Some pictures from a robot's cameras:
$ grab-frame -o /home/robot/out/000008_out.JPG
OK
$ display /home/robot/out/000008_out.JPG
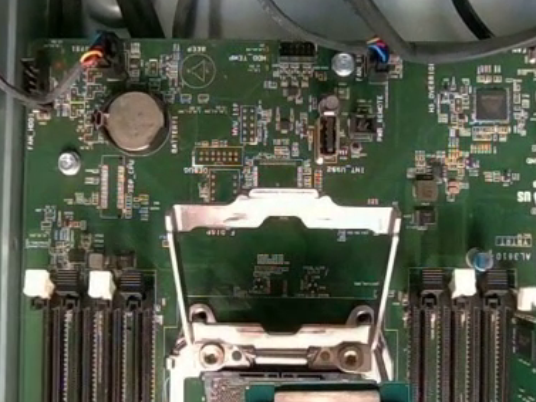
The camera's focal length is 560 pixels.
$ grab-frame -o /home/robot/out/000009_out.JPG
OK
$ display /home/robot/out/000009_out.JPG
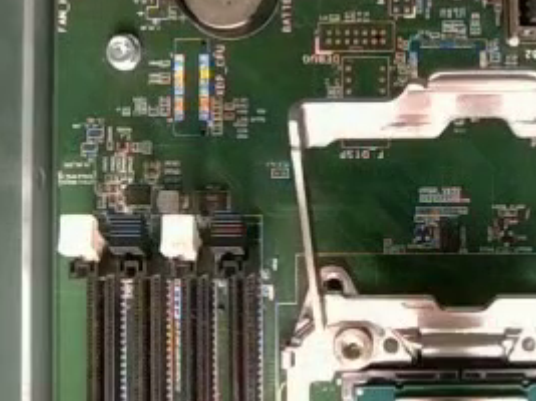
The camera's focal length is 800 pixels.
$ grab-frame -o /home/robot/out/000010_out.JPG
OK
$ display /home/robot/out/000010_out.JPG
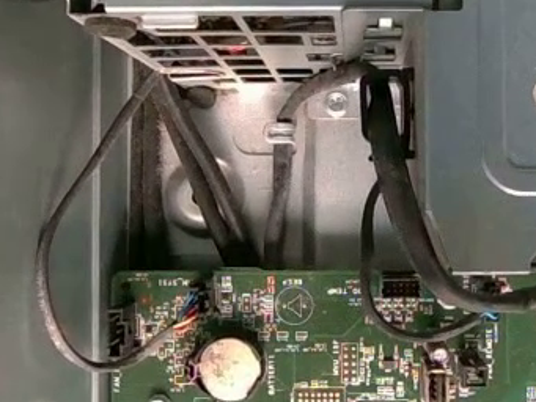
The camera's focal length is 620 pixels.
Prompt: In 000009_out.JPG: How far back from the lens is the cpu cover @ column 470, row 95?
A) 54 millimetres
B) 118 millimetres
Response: B

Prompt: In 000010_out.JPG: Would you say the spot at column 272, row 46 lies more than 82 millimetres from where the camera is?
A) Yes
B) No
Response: A

